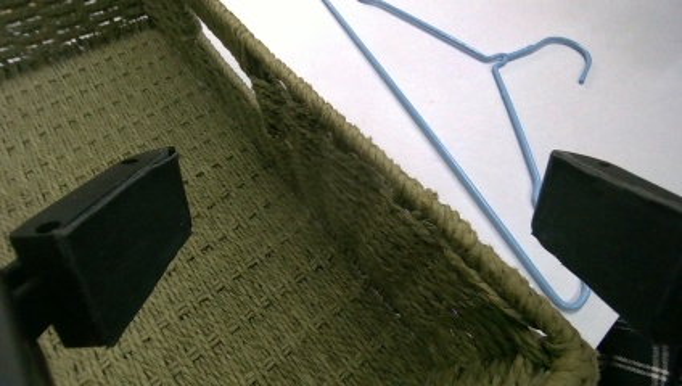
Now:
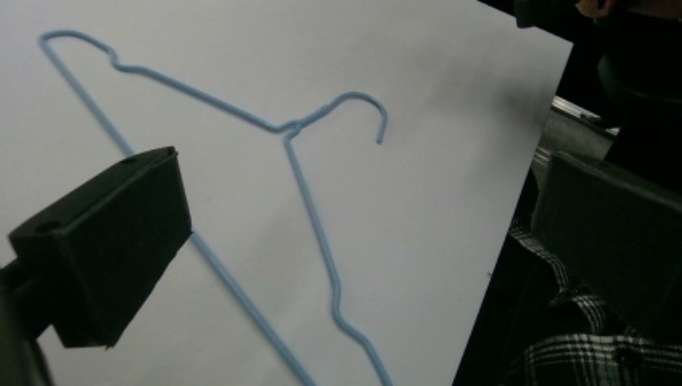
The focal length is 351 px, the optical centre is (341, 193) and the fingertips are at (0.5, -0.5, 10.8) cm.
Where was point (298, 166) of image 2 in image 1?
[505, 90]
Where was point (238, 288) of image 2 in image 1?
[457, 166]
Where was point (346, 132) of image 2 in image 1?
[549, 70]
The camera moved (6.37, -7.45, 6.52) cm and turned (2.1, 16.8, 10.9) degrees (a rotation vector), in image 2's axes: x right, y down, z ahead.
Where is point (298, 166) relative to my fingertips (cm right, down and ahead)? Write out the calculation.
In image 1: (505, 90)
Lens distortion: small
Without the rotation = (505, 90) rotated by (-2.1, -16.8, -10.9) degrees = (373, 94)
Disparity in x = 373 - 298 = 75 px
Pixels from centre = 373 - 341 = 32 px
Depth = (focal length * move right - pixels from centre * move ahead) / disparity = (351 * 6.37 - 32 * 6.52) / 75 = (2235.87 - 208.64) / 75 = 2027.23 / 75 = 27.0 cm
Right of the camera = (x - centre x) * depth / focal length = (298 - 341) * 27.0 / 351 = -3.3 cm
Down from the camera = (y - centre y) * depth / focal length = (166 - 193) * 27.0 / 351 = -2.1 cm
Offset = (right, down, depth) - fingertips = (-3.3, -2.1, 27.0) - (0.5, -0.5, 10.8) = (-3.8, -1.6, 16.2) cm
If I closed now, would that point be between the fingertips? no
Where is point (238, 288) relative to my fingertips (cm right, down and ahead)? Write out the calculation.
In image 1: (457, 166)
Lens distortion: small
Without the rotation = (457, 166) rotated by (-2.1, -16.8, -10.9) degrees = (345, 169)
Disparity in y = 169 - 288 = -119 px
Pixels from centre = 169 - 193 = -24 px
Depth = (focal length * move down - pixels from centre * move ahead) / disparity = (351 * (-7.45) - (-24) * 6.52) / (-119) = (-2614.95 - (-156.48)) / (-119) = -2458.47 / (-119) = 20.7 cm
Right of the camera = (x - centre x) * depth / focal length = (238 - 341) * 20.7 / 351 = -6.1 cm
Down from the camera = (y - centre y) * depth / focal length = (288 - 193) * 20.7 / 351 = 5.6 cm
Offset = (right, down, depth) - fingertips = (-6.1, 5.6, 20.7) - (0.5, -0.5, 10.8) = (-6.6, 6.1, 9.9) cm
If I closed now, would that point be between the fingertips? no
